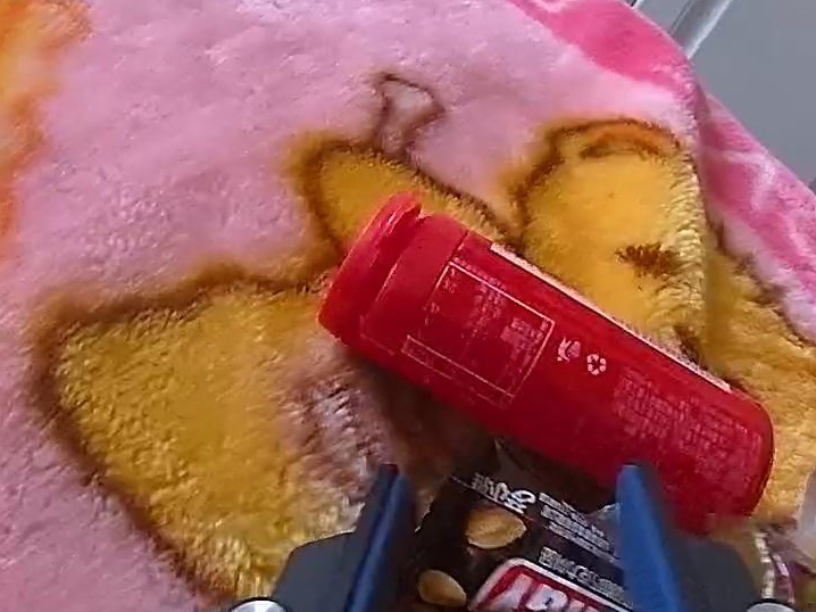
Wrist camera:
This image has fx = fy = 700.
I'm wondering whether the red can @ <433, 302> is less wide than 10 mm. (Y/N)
N
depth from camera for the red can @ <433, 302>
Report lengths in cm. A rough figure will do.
The camera sees the red can @ <433, 302> at a depth of 12 cm.
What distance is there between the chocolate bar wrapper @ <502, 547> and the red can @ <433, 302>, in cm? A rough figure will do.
The actual distance between the chocolate bar wrapper @ <502, 547> and the red can @ <433, 302> is close to 4 cm.
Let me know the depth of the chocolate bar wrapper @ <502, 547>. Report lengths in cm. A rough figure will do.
The camera sees the chocolate bar wrapper @ <502, 547> at a depth of 11 cm.
